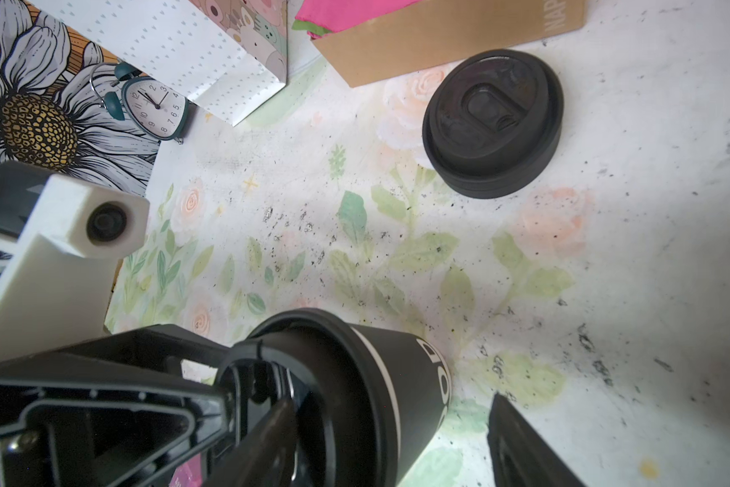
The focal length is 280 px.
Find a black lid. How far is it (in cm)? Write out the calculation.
Position in the image: (494, 112)
Edges: (425, 112), (559, 135)
Span in the image = √((559 − 425)² + (135 − 112)²) = 136 px
Real span ≈ 8.4 cm
Distance = focal length × real span ÷ span in the image = 280 × 8.4 ÷ 136 = 17.3 cm
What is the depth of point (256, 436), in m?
0.07
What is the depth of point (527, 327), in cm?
17.9
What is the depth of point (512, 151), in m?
0.17
